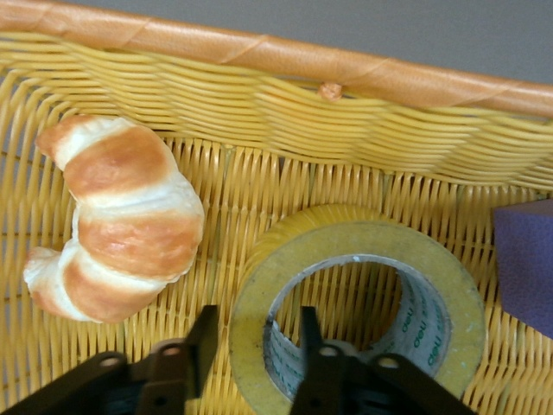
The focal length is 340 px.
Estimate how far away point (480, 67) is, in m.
0.182
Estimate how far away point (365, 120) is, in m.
0.142
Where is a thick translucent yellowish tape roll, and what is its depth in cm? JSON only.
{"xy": [359, 299], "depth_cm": 19.7}
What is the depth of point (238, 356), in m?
0.147
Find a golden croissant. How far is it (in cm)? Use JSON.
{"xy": [116, 215], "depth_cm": 13.8}
